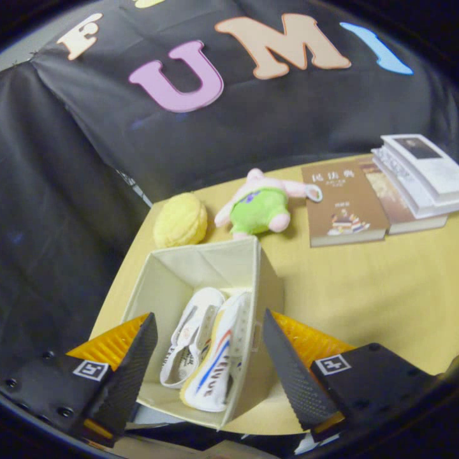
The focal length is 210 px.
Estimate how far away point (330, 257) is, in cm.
35.8
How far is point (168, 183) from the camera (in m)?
0.909
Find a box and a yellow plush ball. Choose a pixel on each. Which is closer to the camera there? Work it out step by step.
Box: pixel (227, 265), depth ≈ 33.2 cm
Yellow plush ball: pixel (182, 222), depth ≈ 51.7 cm
Depths: 33.2 < 51.7
Answer: box
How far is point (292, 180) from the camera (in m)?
0.555
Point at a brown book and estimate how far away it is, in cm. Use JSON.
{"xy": [349, 220], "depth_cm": 34.8}
